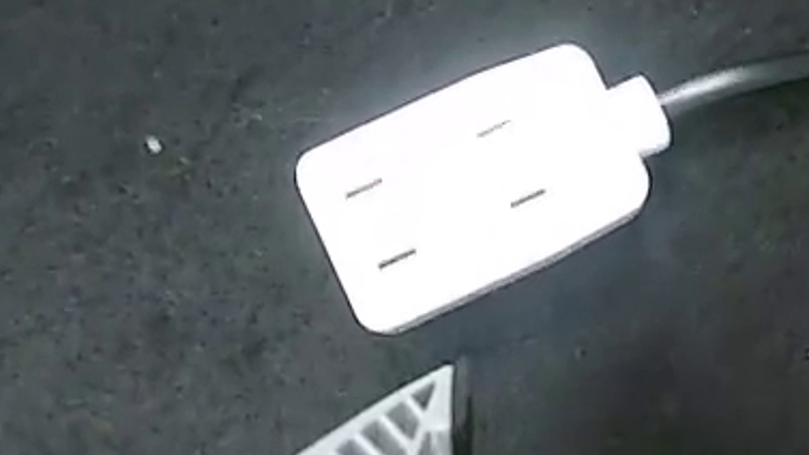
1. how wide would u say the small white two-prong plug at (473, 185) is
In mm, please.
roughly 31 millimetres
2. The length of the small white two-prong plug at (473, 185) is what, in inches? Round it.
I'd say 2 inches.
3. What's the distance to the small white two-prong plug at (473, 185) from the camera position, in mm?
It's 147 millimetres away.
